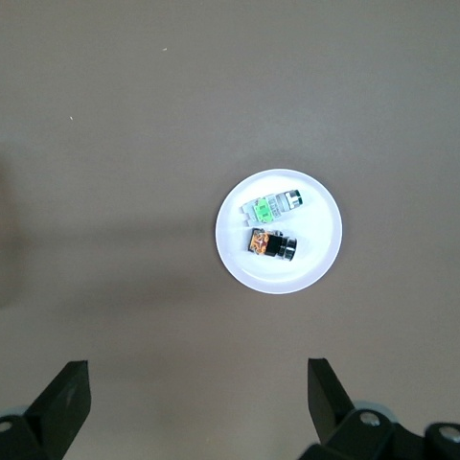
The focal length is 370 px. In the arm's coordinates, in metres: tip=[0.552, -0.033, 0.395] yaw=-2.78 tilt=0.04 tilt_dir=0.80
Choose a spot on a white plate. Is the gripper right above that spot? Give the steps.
White plate: at (314, 222)
Spot straight below the gripper: (222, 237)
Offset right in the image ~ 0.137 m
Offset up in the image ~ 0.019 m
Image right, in the arm's axes = (cos(yaw), sin(yaw)) = (cos(-2.78), sin(-2.78)) = (-0.935, -0.354)
Image up, in the arm's axes = (-sin(yaw), cos(yaw)) = (0.354, -0.935)
Move = offset right * image right + offset up * image up = 0.137 * (-0.935, -0.354) + 0.019 * (0.354, -0.935) = (-0.121, -0.066) m
Goal = tip + move = (0.552, -0.033) + (-0.121, -0.066) = (0.431, -0.099) m
Length of the move = sqrt((-0.121)**2 + (-0.066)**2) = 0.138 m
Lined up (within 0.02 m)? 0.138 >= 0.02, so no
